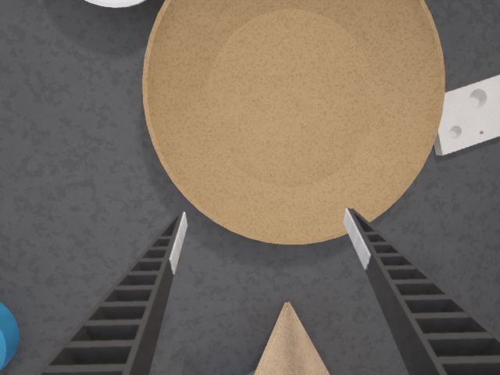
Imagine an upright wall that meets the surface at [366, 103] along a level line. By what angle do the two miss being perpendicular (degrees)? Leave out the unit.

0

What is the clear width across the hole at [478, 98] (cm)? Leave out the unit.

1.9

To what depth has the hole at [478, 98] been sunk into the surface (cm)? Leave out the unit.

0.8

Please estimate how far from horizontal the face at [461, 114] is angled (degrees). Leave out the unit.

0

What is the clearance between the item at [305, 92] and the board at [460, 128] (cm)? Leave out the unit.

1.8

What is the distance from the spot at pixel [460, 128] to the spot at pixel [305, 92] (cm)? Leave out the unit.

15.6

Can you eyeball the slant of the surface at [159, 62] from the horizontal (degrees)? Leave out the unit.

39

